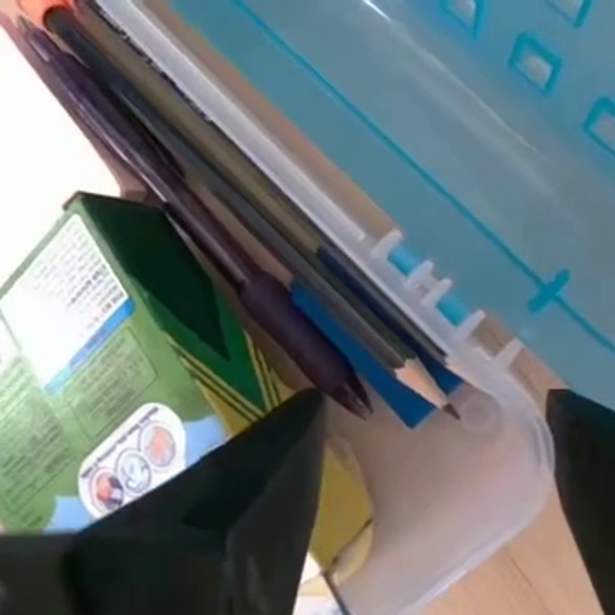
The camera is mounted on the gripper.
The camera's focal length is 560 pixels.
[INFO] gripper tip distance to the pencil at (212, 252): 7.1 cm
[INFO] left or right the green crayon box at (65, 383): left
